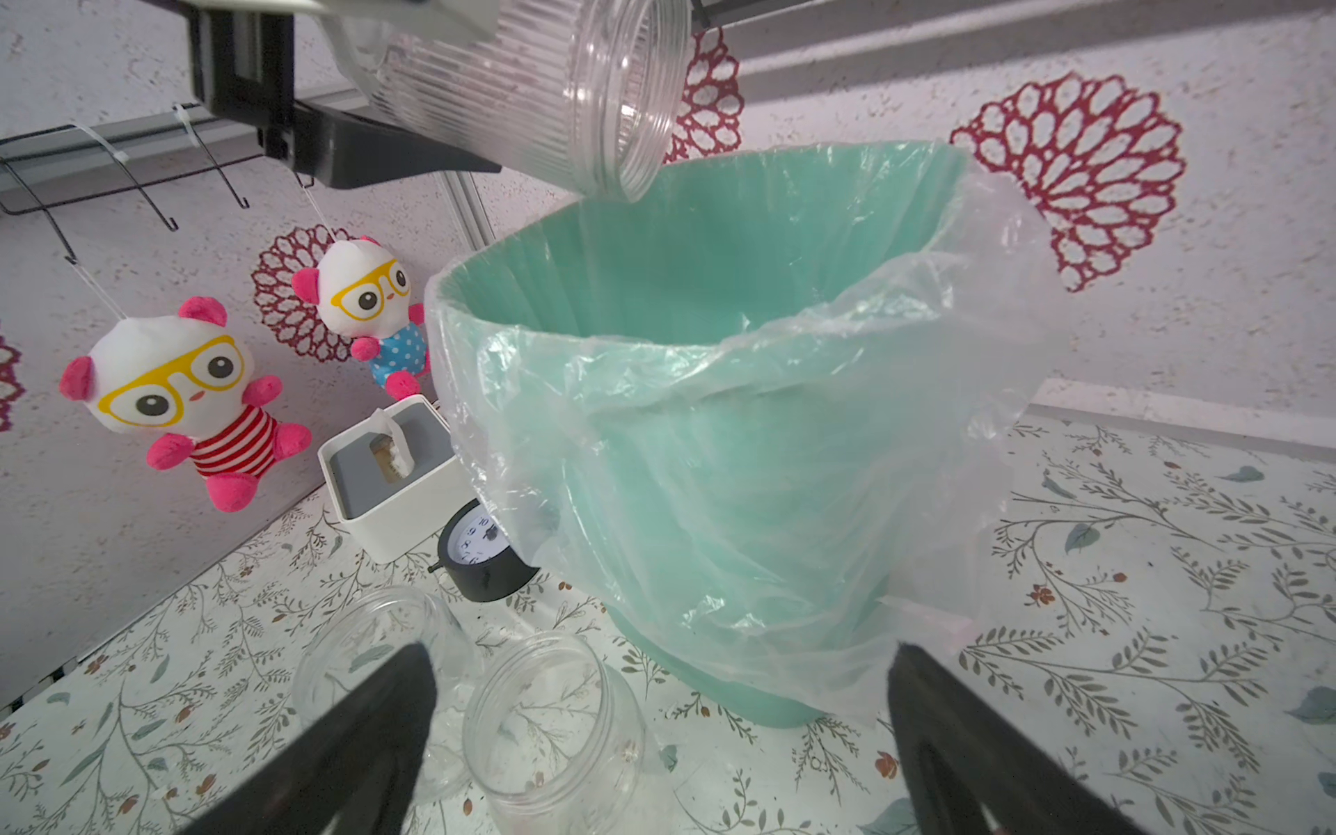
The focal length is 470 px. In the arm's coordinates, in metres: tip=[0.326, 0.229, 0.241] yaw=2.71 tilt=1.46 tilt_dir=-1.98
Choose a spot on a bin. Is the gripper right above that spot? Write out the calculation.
Bin: at (723, 471)
Going straight down, the gripper lands: below the picture
Gap right in the picture ~ 0.018 m
Gap up in the picture ~ 0.054 m
Picture right, in the arm's axes = (cos(yaw), sin(yaw)) = (cos(2.71), sin(2.71)) = (-0.908, 0.418)
Picture up, in the arm's axes = (-sin(yaw), cos(yaw)) = (-0.418, -0.908)
Move = gap right * picture right + gap up * picture up = 0.018 * (-0.908, 0.418) + 0.054 * (-0.418, -0.908) = (-0.039, -0.042) m
Goal = tip + move = (0.326, 0.229) + (-0.039, -0.042) = (0.287, 0.187) m
Distance to move = sqrt((-0.039)**2 + (-0.042)**2) = 0.057 m
Lined up (within 0.02 m)? 0.057 >= 0.02, so no
